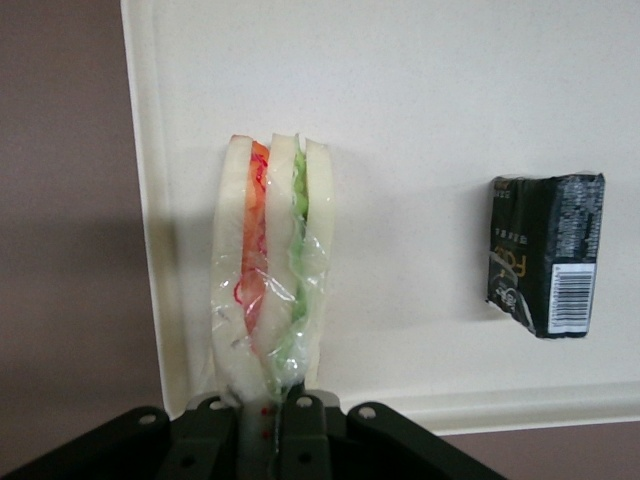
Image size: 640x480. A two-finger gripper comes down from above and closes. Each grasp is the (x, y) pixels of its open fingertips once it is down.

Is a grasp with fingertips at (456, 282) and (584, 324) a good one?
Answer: Yes

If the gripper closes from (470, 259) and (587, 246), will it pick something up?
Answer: Yes

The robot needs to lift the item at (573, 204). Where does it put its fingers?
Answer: [[520, 328], [541, 161]]

